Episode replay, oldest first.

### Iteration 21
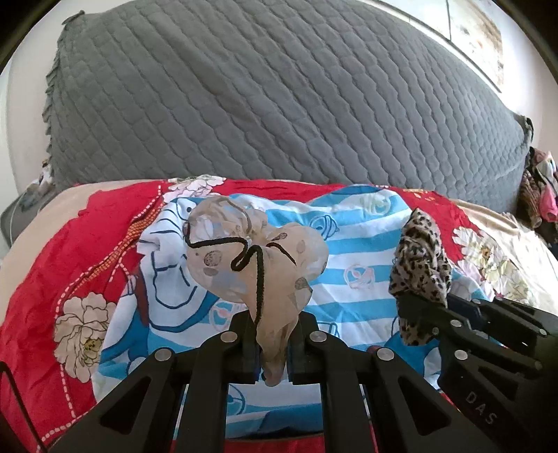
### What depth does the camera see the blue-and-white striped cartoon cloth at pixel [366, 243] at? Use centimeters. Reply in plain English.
Estimated at 22.5cm.

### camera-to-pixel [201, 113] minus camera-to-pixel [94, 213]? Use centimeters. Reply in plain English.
Roughly 10.4cm farther from the camera.

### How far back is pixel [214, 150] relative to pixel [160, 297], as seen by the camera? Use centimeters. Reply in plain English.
Just about 23.4cm.


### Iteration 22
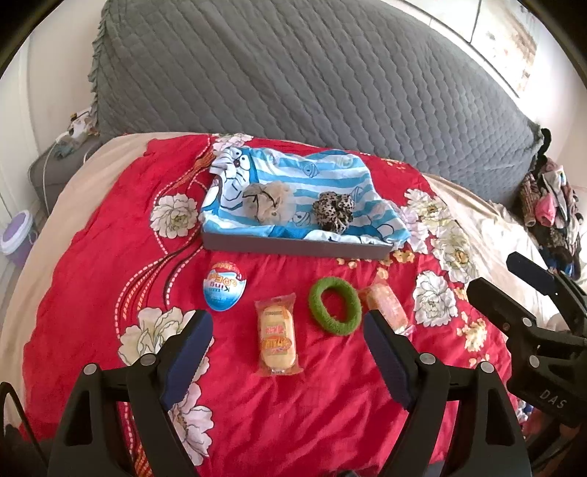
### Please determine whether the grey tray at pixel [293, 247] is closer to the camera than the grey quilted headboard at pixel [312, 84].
Yes

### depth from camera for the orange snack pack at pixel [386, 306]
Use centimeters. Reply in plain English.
The orange snack pack at pixel [386, 306] sits about 25.8cm away.

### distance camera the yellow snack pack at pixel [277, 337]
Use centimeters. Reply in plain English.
That's 22.3cm.

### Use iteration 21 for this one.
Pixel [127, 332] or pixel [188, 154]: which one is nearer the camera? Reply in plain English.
Pixel [127, 332] is closest.


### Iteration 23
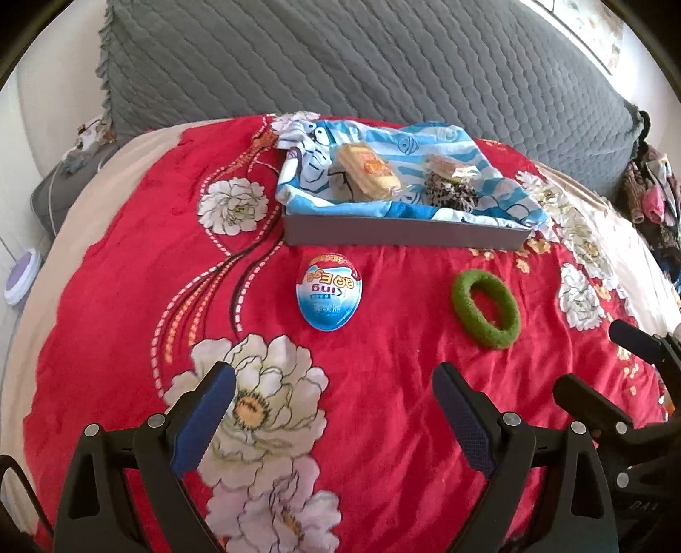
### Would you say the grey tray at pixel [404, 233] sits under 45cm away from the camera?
Yes


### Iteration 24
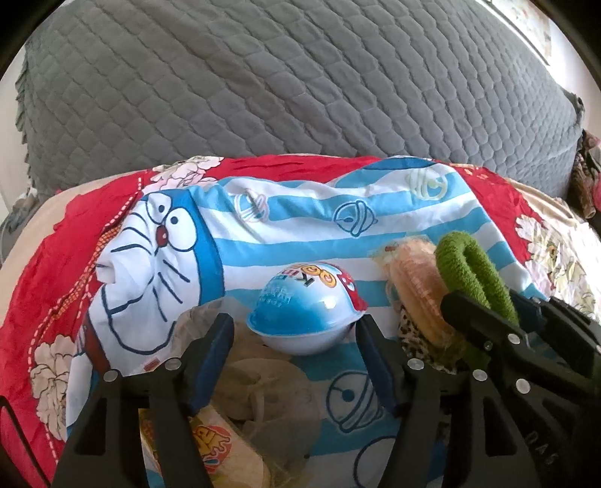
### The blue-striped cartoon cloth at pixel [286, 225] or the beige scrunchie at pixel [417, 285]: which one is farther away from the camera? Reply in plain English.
The blue-striped cartoon cloth is further.

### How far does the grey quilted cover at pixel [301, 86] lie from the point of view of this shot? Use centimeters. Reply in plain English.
Approximately 27.9cm.

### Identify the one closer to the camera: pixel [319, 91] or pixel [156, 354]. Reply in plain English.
The nearer one is pixel [156, 354].

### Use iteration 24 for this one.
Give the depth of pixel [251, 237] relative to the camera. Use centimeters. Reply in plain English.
Looks like 16.9cm.

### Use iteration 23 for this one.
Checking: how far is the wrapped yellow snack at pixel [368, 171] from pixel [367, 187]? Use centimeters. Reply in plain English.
It comes to 1.5cm.

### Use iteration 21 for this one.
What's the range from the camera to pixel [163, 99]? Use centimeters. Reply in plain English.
The depth is 31.6cm.

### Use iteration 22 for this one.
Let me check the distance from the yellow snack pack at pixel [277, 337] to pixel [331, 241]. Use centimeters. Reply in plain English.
I'd say 14.4cm.

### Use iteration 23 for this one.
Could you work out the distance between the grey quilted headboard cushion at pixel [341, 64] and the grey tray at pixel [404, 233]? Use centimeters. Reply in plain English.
Roughly 44.8cm in a straight line.

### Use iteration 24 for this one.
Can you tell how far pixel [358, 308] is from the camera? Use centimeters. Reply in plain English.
About 10.7cm from the camera.

